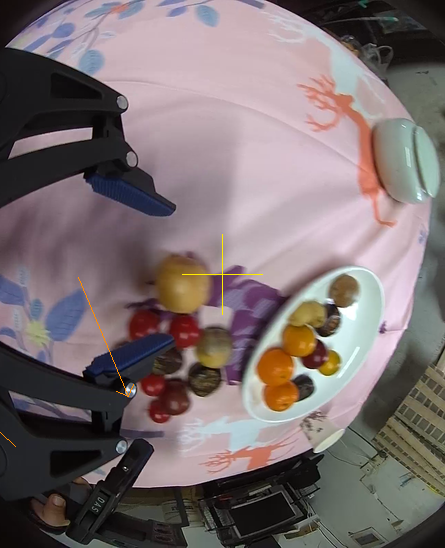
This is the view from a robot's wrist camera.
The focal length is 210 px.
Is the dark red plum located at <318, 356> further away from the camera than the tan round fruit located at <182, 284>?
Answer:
yep
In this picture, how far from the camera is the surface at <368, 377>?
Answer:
Around 37.9 centimeters.
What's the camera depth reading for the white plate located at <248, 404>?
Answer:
Looks like 21.5 centimeters.
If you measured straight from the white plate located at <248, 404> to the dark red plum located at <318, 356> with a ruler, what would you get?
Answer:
They're about 10.2 centimeters apart.
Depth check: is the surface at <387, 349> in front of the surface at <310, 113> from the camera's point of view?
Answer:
nope
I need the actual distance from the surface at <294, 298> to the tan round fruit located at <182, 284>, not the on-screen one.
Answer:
I get 11.5 centimeters.
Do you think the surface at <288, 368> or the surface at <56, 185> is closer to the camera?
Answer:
I'd say the surface at <56, 185>.
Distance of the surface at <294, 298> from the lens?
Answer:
Its depth is about 20.5 centimeters.
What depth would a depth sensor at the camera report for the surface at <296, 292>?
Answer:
The depth is 22.9 centimeters.
